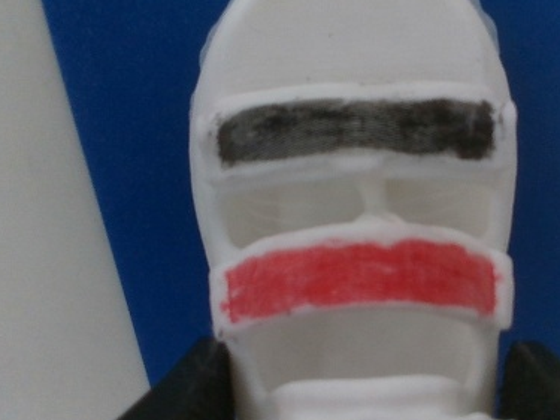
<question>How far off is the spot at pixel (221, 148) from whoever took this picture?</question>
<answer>4.0 in.</answer>
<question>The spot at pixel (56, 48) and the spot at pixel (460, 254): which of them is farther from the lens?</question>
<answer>The spot at pixel (56, 48).</answer>
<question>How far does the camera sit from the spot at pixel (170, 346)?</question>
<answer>6.7 in.</answer>
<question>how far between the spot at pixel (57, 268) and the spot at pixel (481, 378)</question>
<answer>4.1 in.</answer>
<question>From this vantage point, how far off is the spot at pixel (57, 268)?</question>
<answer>6.4 in.</answer>
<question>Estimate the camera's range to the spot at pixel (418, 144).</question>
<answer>3.7 in.</answer>
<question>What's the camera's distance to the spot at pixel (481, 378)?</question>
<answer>3.9 in.</answer>
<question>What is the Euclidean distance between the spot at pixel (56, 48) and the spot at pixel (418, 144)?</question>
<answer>3.4 in.</answer>
